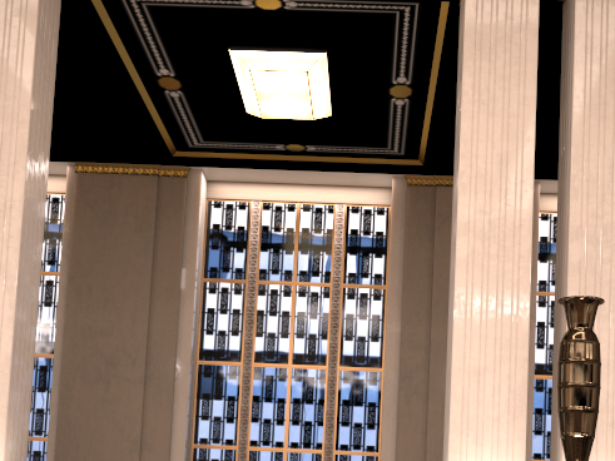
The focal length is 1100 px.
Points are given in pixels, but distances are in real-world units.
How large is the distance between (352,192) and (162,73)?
15.0ft

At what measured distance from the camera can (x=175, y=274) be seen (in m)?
17.3

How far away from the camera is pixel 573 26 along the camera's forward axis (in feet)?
35.7

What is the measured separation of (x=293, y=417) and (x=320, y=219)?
323 cm

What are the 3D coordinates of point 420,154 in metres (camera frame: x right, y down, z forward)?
(1.70, -1.11, 16.99)

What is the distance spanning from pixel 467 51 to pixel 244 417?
27.4ft

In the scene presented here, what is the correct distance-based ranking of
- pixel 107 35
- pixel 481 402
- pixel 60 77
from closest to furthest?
pixel 481 402, pixel 107 35, pixel 60 77

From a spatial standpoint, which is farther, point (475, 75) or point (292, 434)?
point (292, 434)

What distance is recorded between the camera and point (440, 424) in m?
16.5

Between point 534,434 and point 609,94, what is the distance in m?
7.80

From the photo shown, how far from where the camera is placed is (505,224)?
10331 mm

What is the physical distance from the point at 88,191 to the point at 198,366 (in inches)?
127

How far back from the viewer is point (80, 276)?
17351 millimetres

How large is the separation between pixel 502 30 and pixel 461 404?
140 inches

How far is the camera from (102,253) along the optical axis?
17425 millimetres

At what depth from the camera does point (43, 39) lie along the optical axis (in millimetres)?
11264

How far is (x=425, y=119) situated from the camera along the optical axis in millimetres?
15611

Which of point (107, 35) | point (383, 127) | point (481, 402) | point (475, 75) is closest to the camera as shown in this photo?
point (481, 402)

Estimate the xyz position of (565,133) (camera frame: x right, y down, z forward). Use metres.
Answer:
(2.48, -0.92, 10.87)

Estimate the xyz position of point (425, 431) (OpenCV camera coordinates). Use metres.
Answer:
(1.79, 3.03, 16.47)

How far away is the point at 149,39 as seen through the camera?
13667mm

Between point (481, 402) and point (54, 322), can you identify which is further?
point (54, 322)
